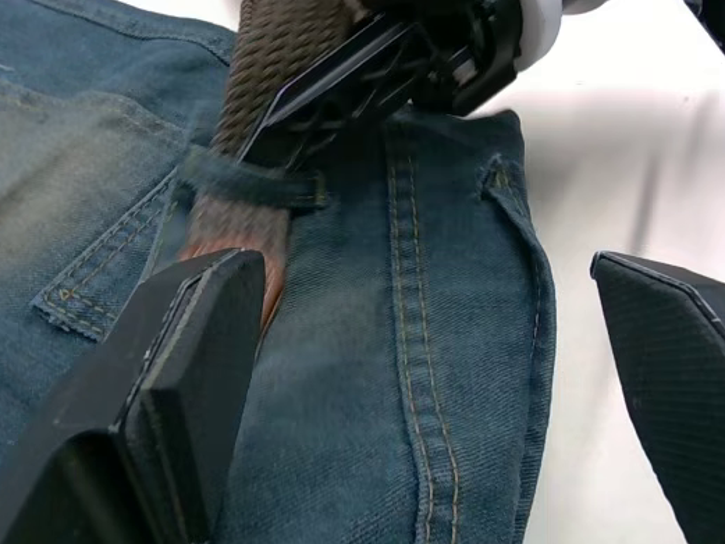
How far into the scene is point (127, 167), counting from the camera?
20.7 cm
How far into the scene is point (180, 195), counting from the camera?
19.1 cm
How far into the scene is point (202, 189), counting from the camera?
18.1 cm
